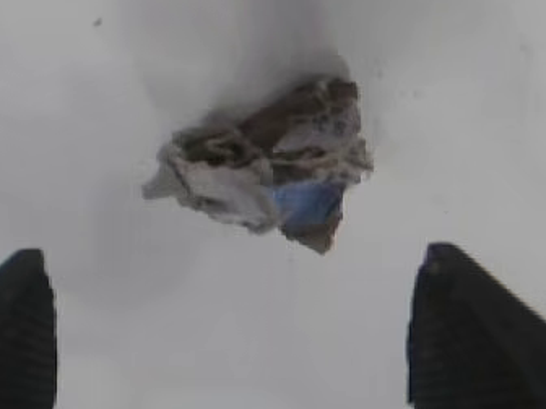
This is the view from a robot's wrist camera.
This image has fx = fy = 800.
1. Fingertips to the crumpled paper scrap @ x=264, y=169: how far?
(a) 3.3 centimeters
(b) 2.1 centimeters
b
